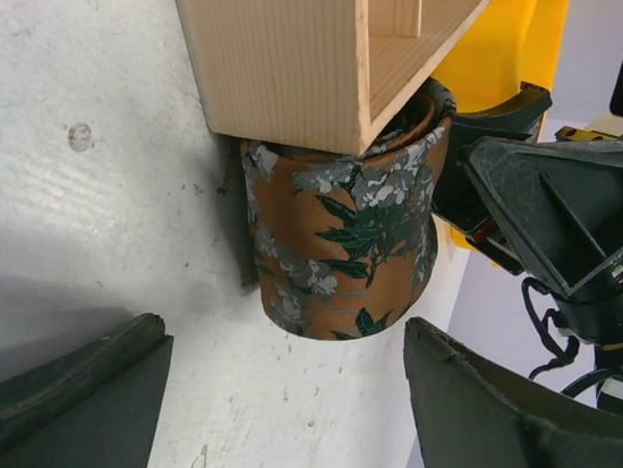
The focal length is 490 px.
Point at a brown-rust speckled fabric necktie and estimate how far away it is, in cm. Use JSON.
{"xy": [340, 214], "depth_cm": 14.8}
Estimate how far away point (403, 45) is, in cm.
17.8
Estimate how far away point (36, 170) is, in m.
0.109
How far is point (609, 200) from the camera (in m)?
0.218
